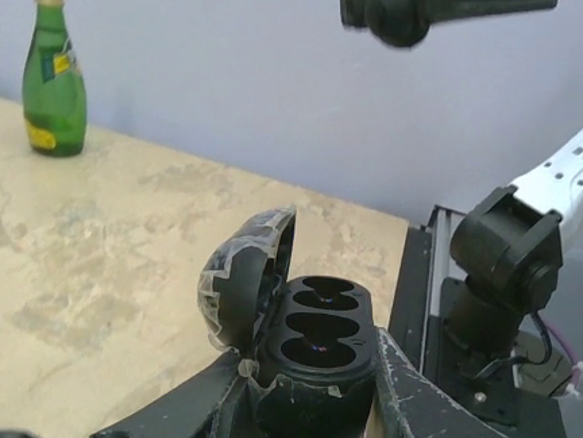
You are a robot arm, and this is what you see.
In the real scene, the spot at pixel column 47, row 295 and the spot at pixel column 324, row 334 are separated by 40.4 cm, point to point.
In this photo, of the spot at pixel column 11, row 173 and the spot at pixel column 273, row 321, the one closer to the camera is the spot at pixel column 273, row 321.
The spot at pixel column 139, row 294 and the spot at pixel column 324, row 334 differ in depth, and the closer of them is the spot at pixel column 324, row 334.
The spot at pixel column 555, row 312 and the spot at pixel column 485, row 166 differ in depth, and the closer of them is the spot at pixel column 555, row 312.
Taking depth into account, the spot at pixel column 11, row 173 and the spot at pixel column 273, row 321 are 60.4 cm apart.
